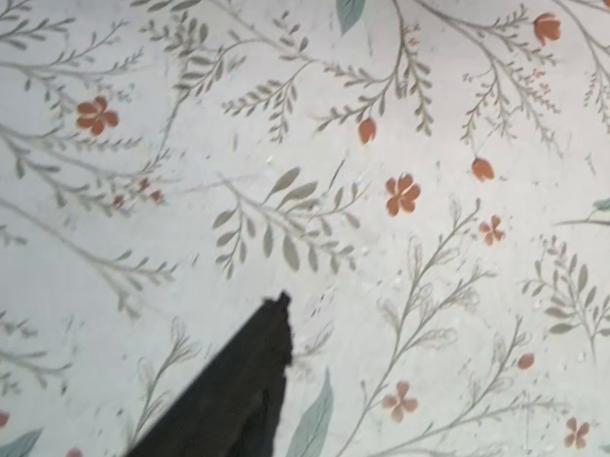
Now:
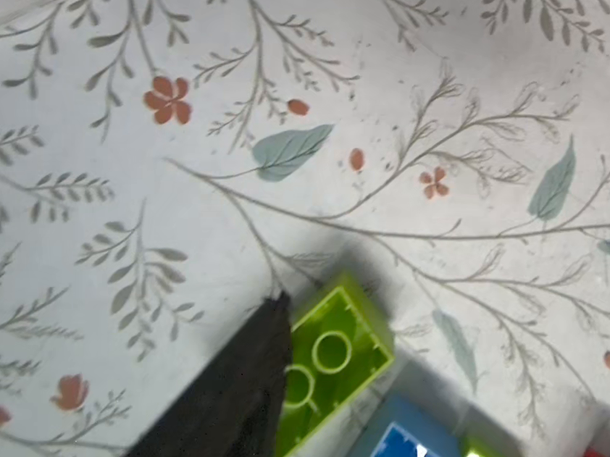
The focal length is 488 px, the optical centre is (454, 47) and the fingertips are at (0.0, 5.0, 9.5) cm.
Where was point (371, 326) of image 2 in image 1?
out of view
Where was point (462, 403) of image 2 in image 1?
out of view
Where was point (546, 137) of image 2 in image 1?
[298, 378]
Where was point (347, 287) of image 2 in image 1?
out of view
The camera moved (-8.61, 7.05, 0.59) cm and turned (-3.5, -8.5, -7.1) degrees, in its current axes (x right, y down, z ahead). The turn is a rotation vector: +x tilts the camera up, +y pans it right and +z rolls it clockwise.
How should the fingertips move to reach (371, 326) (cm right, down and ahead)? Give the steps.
Same point in image 1: out of view, so can't triangulate
Estimated depth ~ 17.3 cm
Right of the camera ~ -3.0 cm
Down from the camera ~ 9.3 cm
From the fingertips = (right, down, depth) - fingertips = (-3.0, 9.3, 17.3) - (0.0, 5.0, 9.5) = (-3.0, 4.3, 7.8) cm
Between the fingers? no
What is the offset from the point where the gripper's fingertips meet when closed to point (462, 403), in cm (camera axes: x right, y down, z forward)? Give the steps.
Same point in image 1: out of view, so can't triangulate
Estimated depth ~ 19.5 cm
Right of the camera ~ 0.3 cm
Down from the camera ~ 13.3 cm
From the fingertips = (right, down, depth) - fingertips = (0.3, 13.3, 19.5) - (0.0, 5.0, 9.5) = (0.3, 8.3, 10.0) cm
Between the fingers? no
